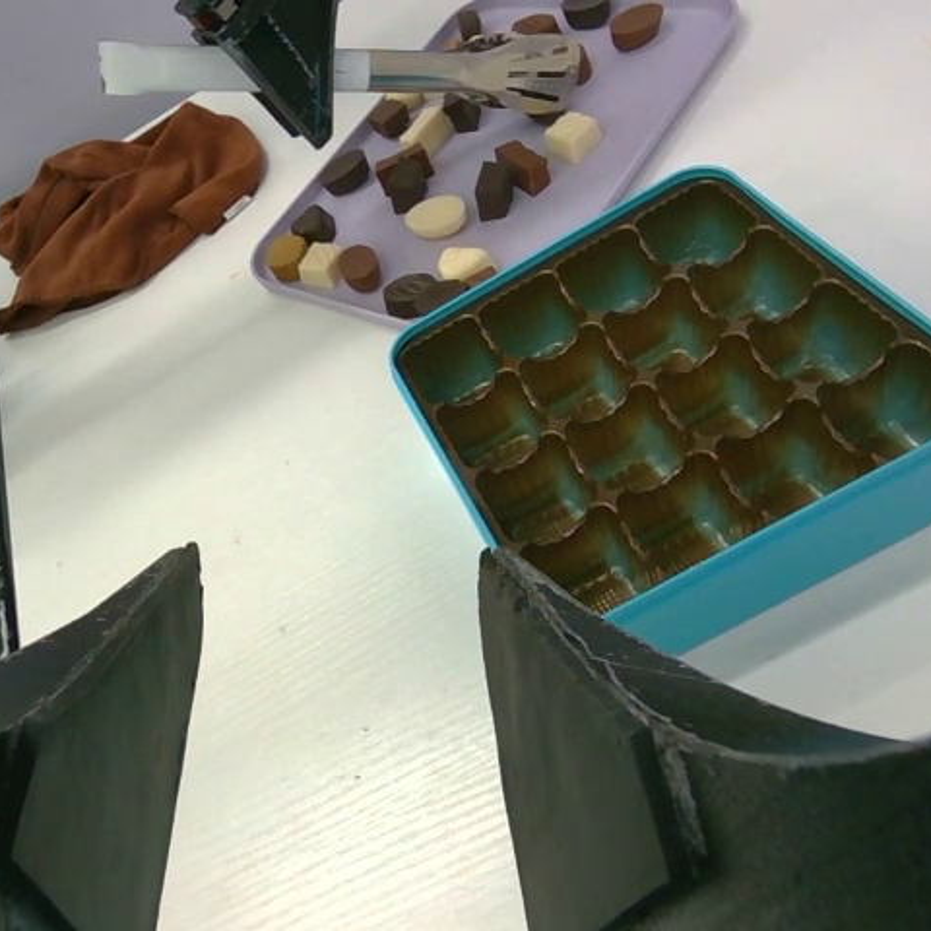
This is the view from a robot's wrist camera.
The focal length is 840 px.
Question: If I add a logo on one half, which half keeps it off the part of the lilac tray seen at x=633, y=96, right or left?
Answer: left

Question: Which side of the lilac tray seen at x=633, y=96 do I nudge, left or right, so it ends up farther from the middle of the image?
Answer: left

